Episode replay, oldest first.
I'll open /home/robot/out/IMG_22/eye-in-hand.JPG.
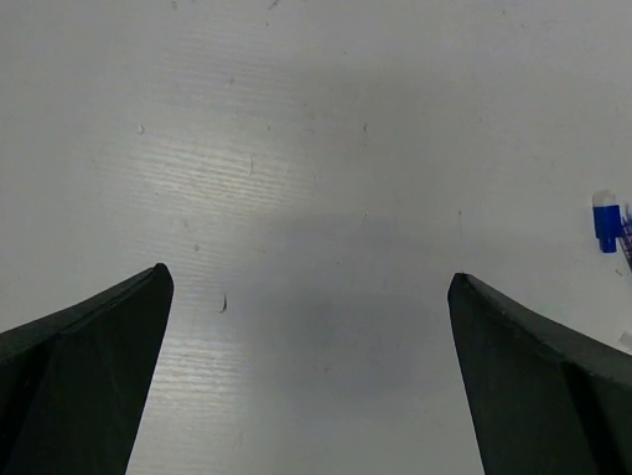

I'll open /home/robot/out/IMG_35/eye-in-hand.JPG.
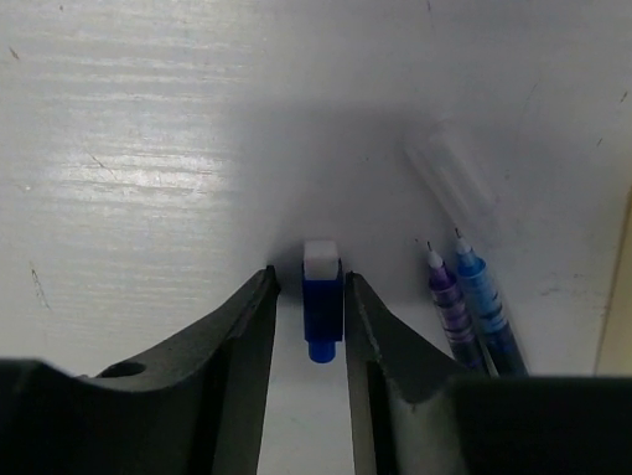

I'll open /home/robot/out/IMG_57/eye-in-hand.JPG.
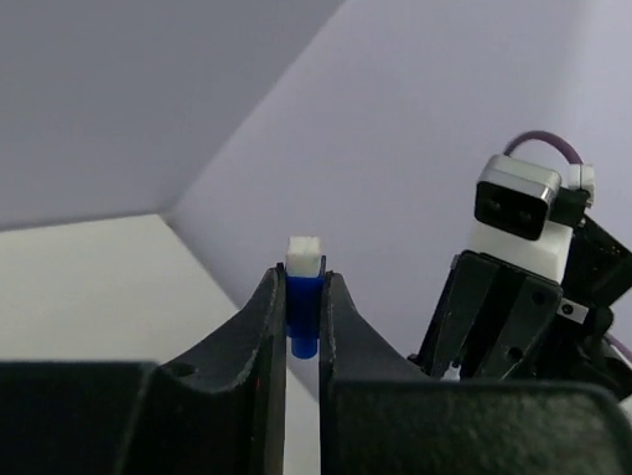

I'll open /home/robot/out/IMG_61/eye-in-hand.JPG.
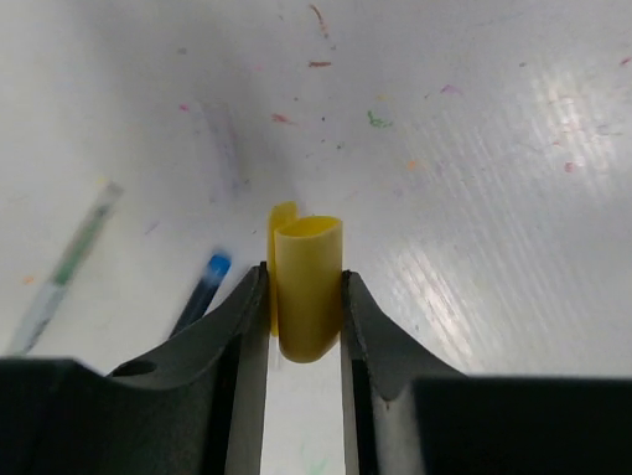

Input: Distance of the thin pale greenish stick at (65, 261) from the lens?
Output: 0.23 m
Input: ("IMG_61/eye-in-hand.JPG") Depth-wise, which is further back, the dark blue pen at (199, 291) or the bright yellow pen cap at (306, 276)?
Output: the dark blue pen
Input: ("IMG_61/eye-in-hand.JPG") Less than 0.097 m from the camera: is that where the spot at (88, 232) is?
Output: nope
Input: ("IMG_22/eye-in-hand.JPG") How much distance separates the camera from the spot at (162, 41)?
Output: 0.30 m
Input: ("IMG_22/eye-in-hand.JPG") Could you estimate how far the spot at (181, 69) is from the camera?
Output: 0.31 m
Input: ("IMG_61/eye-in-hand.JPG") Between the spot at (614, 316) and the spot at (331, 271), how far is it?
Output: 0.14 m
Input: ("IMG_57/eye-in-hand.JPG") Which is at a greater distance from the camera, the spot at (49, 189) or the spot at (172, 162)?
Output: the spot at (172, 162)
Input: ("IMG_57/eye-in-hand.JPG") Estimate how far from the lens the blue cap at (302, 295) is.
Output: 0.12 m
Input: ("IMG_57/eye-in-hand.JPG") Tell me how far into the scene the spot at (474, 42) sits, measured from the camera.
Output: 0.78 m
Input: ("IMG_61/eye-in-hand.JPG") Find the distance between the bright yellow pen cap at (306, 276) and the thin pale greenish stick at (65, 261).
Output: 0.15 m
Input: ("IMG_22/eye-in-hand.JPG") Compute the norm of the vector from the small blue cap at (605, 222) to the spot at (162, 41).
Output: 0.32 m
